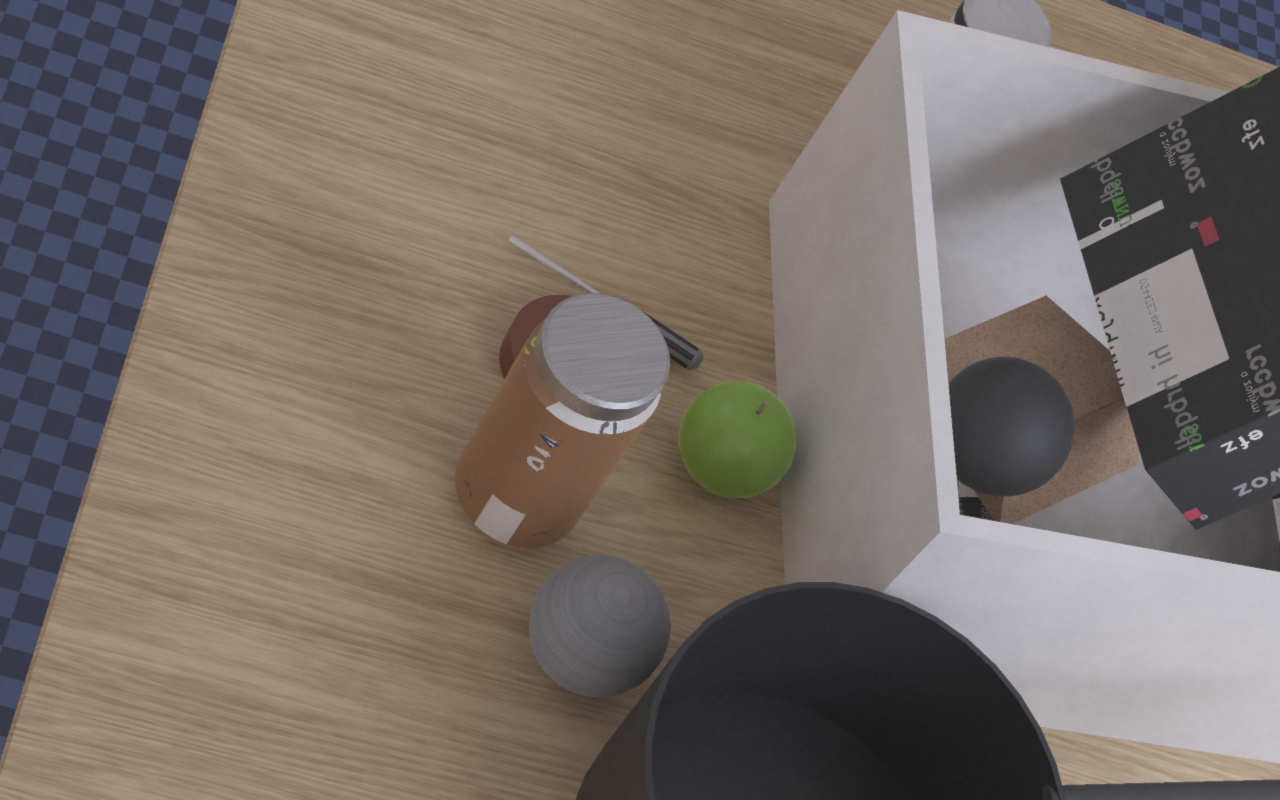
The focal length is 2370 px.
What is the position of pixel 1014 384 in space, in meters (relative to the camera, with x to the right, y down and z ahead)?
(0.174, -0.007, 1.100)

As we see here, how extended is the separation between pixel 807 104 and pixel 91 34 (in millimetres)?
983

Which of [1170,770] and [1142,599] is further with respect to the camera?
[1170,770]

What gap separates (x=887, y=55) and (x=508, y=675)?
365 millimetres

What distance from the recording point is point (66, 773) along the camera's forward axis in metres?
1.022

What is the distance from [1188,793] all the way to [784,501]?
265 mm

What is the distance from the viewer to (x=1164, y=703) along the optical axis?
3.894 ft

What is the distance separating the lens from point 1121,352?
1.138 meters

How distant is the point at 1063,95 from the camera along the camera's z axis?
123.5 centimetres

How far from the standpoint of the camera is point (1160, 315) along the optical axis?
3.727 feet

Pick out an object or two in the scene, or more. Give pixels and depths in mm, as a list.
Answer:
- ball (599,626): 1078 mm

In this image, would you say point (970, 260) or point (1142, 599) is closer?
point (1142, 599)

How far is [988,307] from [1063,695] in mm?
258

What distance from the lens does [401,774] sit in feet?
3.528

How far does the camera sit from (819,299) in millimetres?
1226

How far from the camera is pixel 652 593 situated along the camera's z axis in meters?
1.096

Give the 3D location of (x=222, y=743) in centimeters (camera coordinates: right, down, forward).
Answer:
(-18.6, 15.3, 105.3)
